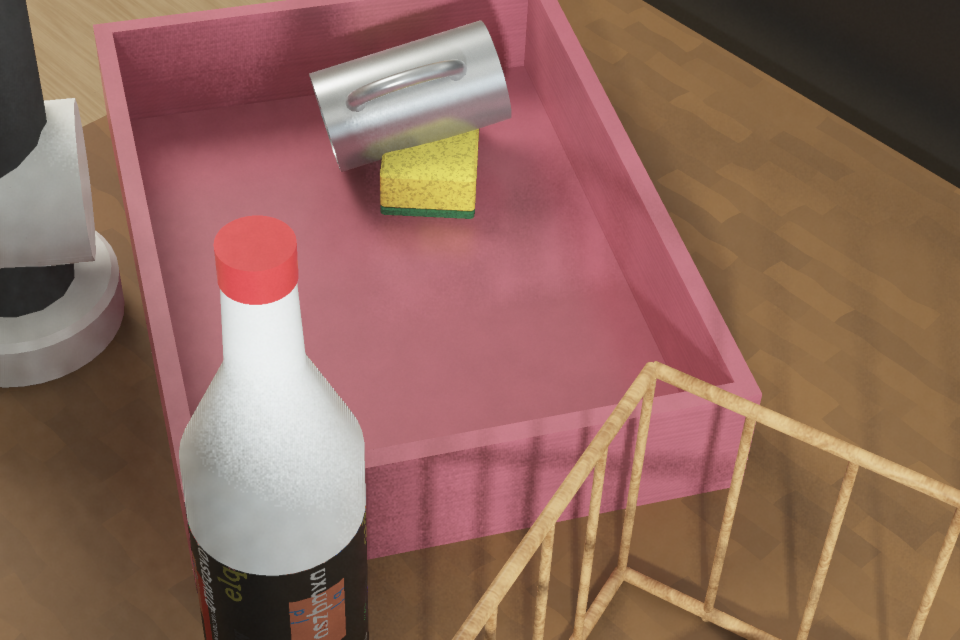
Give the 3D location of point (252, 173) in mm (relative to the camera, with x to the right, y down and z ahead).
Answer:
(-148, -95, 1097)

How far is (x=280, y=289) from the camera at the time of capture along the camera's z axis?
0.616 metres

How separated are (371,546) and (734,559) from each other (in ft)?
0.630

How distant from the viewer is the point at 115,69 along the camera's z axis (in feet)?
3.452

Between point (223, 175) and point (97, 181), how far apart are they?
81 mm

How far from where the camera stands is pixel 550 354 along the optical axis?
0.993m

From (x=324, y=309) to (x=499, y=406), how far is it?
5.04 inches

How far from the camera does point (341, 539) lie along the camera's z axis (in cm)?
70.1

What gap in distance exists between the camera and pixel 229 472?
66.5 cm

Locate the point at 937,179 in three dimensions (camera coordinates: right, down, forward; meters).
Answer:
(0.303, -0.093, 1.121)

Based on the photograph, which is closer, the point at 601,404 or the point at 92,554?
the point at 92,554

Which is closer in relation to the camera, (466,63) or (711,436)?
(711,436)

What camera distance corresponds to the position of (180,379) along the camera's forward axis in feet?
2.860

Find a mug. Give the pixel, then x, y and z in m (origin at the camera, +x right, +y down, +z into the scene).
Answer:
(412,95), at (-0.042, -0.139, 1.044)

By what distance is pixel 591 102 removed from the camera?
104.7 centimetres

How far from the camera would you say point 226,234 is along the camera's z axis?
0.618m

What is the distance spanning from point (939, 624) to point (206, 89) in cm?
58.2

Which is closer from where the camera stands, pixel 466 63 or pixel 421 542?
pixel 421 542
